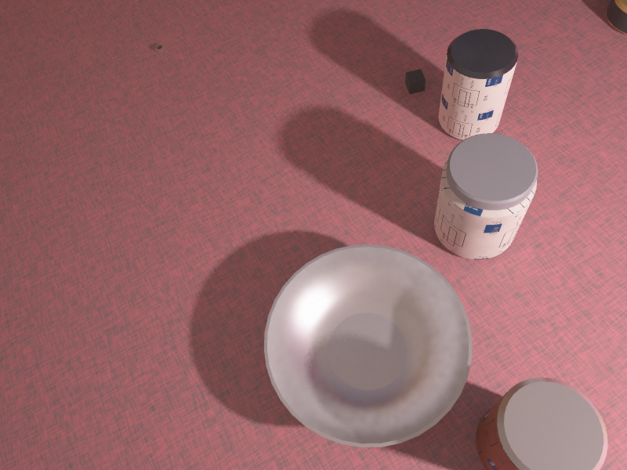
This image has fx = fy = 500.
What's the distance between the block seen at (x=414, y=81) and the can seen at (x=542, y=429)? Round it.

About 18 inches

Can you see whether the jar seen at (x=484, y=195) or the surface at (x=320, y=184) is farther from the camera?

The surface at (x=320, y=184)

16 inches — is the block seen at (x=414, y=81) closer than that to the camera?

No

